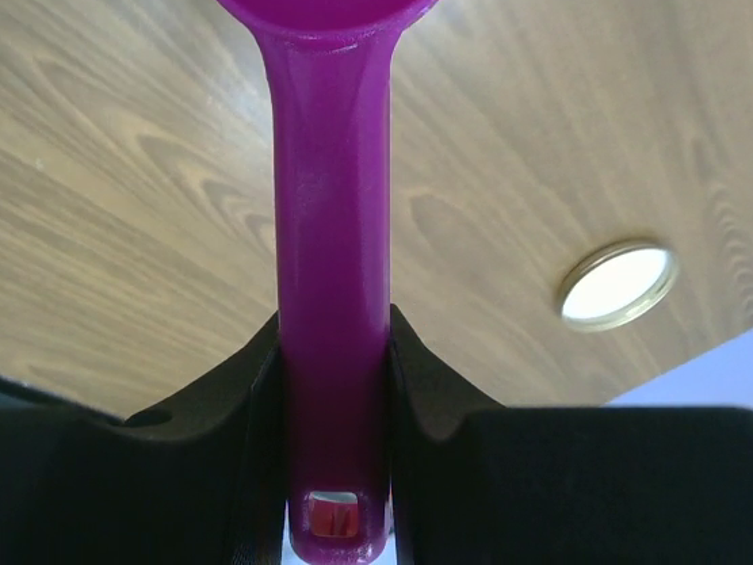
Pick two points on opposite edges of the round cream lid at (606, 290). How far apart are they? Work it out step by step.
True size ≈ 8.7 cm
Opposite edges: (561, 317), (672, 252)
Size in the image = √((672 - 561)² + (317 - 252)²) = 129 px
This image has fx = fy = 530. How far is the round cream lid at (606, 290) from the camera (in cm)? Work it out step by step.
Depth = focal length · true size / size in the image = 530 · 8.7 / 129 = 35.7 cm
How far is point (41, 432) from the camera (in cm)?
3.4
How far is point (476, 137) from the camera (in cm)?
26.9
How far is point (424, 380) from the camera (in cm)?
9.0
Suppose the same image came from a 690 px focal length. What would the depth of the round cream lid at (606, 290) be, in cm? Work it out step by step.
Depth = focal length · true size / size in the image = 690 · 8.7 / 129 = 46.5 cm
